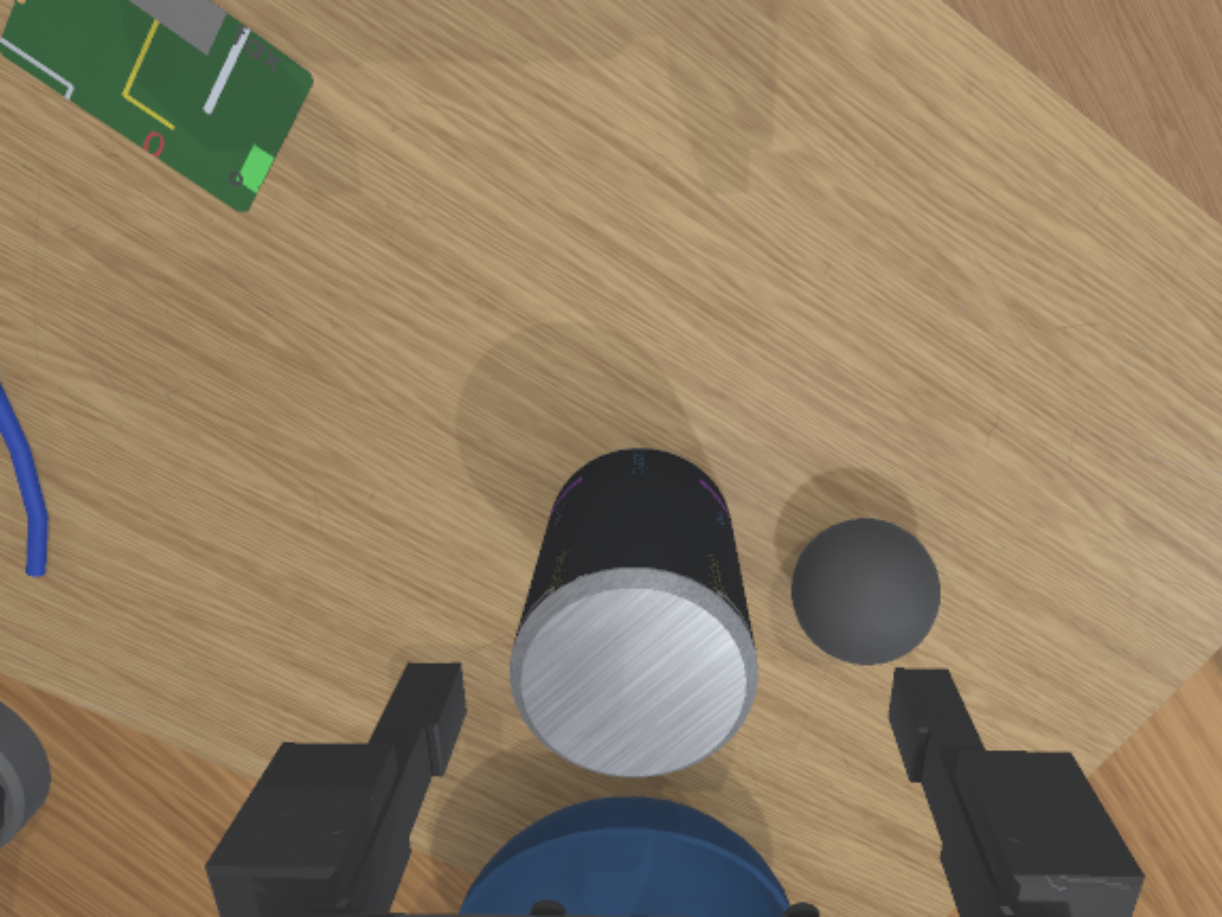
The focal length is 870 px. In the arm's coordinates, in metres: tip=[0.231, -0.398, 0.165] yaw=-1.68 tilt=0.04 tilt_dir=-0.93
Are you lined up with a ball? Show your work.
Ball: pixel (866, 591)
Where the gripper would land: (668, 426)
Gap right in the picture ~ 0.070 m
Gap up in the picture ~ -0.045 m
Picture right, in the arm's axes = (cos(yaw), sin(yaw)) = (cos(-1.68), sin(-1.68)) = (-0.109, -0.994)
Picture up, in the arm's axes = (-sin(yaw), cos(yaw)) = (0.994, -0.109)
Move = gap right * picture right + gap up * picture up = 0.070 * (-0.109, -0.994) + (-0.045) * (0.994, -0.109) = (-0.052, -0.065) m
Target = tip + move = (0.231, -0.398) + (-0.052, -0.065) = (0.179, -0.463) m
Length of the move = sqrt((-0.052)**2 + (-0.065)**2) = 0.083 m
Lined up (within 0.02 m)? 0.083 >= 0.02, so no
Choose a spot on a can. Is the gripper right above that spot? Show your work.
Can: pixel (636, 621)
Where the gripper would land: (668, 426)
Gap right in the picture ~ -0.011 m
Gap up in the picture ~ -0.022 m
Picture right, in the arm's axes = (cos(yaw), sin(yaw)) = (cos(-1.68), sin(-1.68)) = (-0.109, -0.994)
Picture up, in the arm's axes = (-sin(yaw), cos(yaw)) = (0.994, -0.109)
Move = gap right * picture right + gap up * picture up = -0.011 * (-0.109, -0.994) + (-0.022) * (0.994, -0.109) = (-0.021, 0.013) m
Target = tip + move = (0.231, -0.398) + (-0.021, 0.013) = (0.210, -0.385) m
Length of the move = sqrt((-0.021)**2 + 0.013**2) = 0.025 m
Lined up (within 0.02 m)? 0.025 >= 0.02, so no
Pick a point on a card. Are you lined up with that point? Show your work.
Card: pixel (169, 82)
Where the gripper would land: (668, 426)
Gap right in the picture ~ -0.165 m
Gap up in the picture ~ 0.118 m
Picture right, in the arm's axes = (cos(yaw), sin(yaw)) = (cos(-1.68), sin(-1.68)) = (-0.109, -0.994)
Picture up, in the arm's axes = (-sin(yaw), cos(yaw)) = (0.994, -0.109)
Move = gap right * picture right + gap up * picture up = -0.165 * (-0.109, -0.994) + 0.118 * (0.994, -0.109) = (0.135, 0.151) m
Target = tip + move = (0.231, -0.398) + (0.135, 0.151) = (0.366, -0.247) m
Length of the move = sqrt(0.135**2 + 0.151**2) = 0.203 m
Lined up (within 0.02 m)? 0.203 >= 0.02, so no
